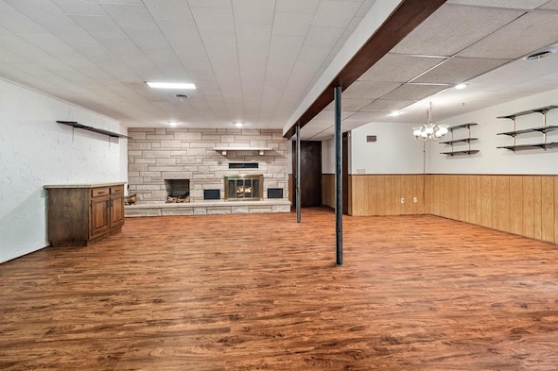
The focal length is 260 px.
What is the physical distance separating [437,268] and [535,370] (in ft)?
5.36

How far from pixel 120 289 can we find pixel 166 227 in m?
3.06

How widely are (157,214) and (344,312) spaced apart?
626 centimetres

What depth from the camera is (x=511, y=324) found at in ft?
6.40

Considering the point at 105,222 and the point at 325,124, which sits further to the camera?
the point at 325,124

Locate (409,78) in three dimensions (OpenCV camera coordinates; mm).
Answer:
(1441, -1185, 2889)

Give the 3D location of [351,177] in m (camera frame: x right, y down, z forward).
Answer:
(1.94, -0.20, 6.96)

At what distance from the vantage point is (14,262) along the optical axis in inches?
131

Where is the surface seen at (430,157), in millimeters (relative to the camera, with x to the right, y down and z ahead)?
(4088, -762, 7019)

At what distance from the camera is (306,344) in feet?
5.58

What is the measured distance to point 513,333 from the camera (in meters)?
1.83

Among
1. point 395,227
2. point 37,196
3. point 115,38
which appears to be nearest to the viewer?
point 115,38

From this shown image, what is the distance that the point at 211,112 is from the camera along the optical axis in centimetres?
566

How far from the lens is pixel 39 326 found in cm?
189

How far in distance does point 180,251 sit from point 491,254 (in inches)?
174

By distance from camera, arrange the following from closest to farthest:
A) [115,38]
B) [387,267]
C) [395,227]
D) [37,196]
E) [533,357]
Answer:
[533,357], [115,38], [387,267], [37,196], [395,227]

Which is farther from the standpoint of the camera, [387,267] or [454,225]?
[454,225]

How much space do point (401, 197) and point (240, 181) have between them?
180 inches

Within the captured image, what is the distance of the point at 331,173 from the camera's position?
8264 millimetres

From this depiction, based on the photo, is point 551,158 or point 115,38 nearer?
point 115,38

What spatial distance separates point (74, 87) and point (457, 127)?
7.53 m

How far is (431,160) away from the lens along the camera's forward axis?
700 centimetres

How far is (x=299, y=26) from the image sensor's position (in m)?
2.34
